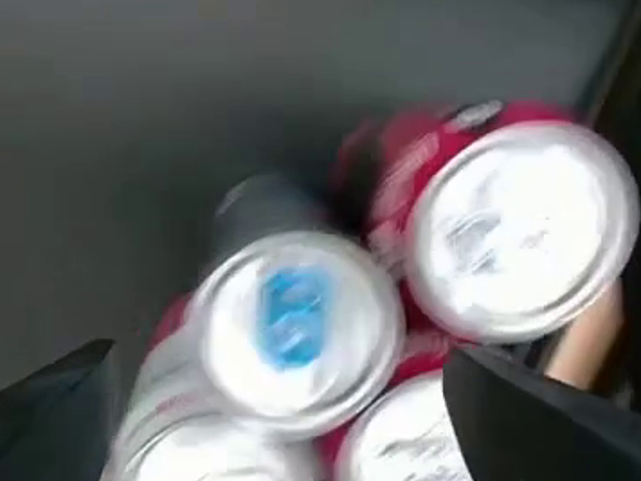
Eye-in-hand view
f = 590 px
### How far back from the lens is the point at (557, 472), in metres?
0.080

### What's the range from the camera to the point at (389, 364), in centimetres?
16.4

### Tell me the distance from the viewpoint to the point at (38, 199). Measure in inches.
10.3

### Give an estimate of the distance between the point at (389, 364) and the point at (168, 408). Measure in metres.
0.067

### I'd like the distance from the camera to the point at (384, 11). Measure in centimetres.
26.0

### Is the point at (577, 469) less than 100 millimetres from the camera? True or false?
True

